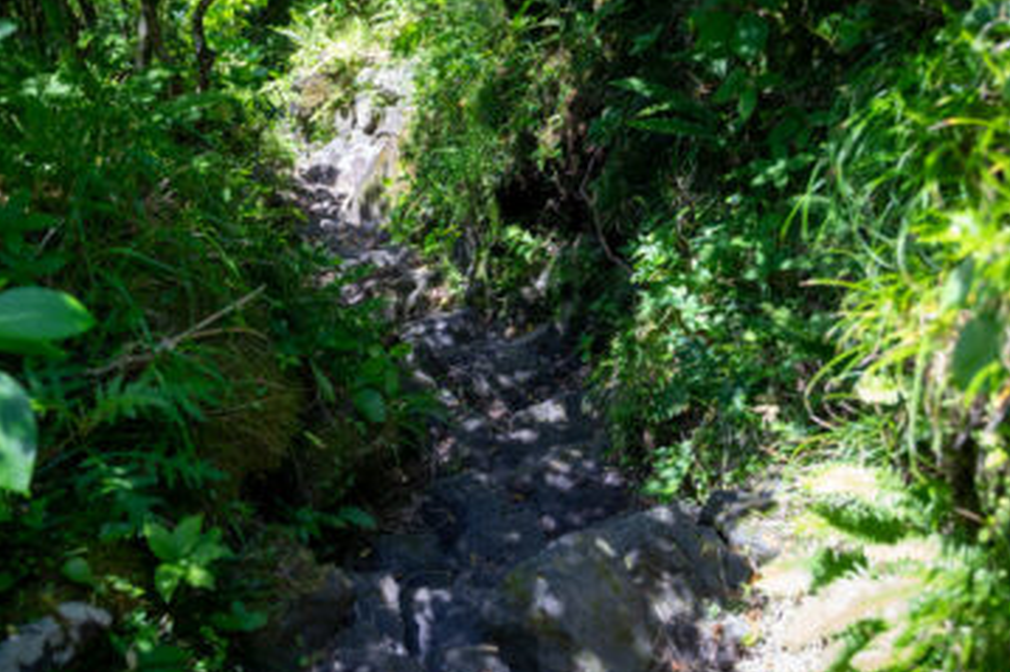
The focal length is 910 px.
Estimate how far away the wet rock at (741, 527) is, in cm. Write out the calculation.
Opposite edges: (700, 507), (775, 507)
Real span ≈ 23.1 cm
Apparent span = 775 - 700 = 75 px
Distance from the camera = focal length × real span / apparent span = 910 × 23.1 / 75 = 280.3 cm
